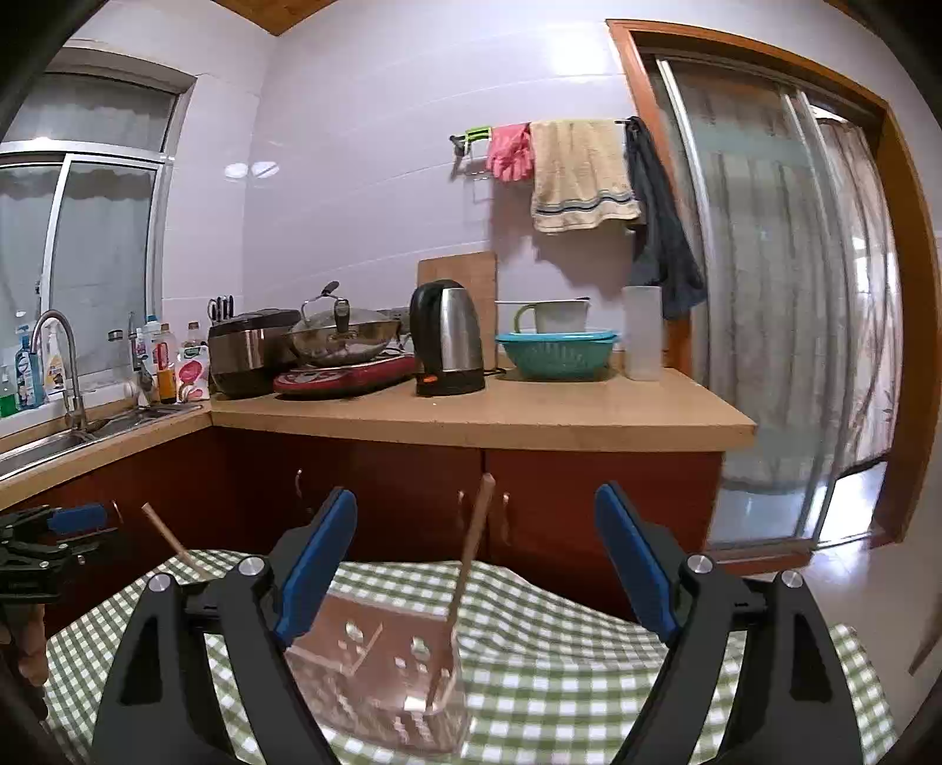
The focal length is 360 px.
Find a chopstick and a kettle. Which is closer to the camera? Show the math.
Chopstick: pixel (476, 540), depth ≈ 19.4 cm
Kettle: pixel (443, 317), depth ≈ 68.6 cm
Comparison: 19.4 < 68.6
Closer to the camera: chopstick
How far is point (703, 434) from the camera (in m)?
0.417
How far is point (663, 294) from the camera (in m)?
0.817
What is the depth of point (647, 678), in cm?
24.1
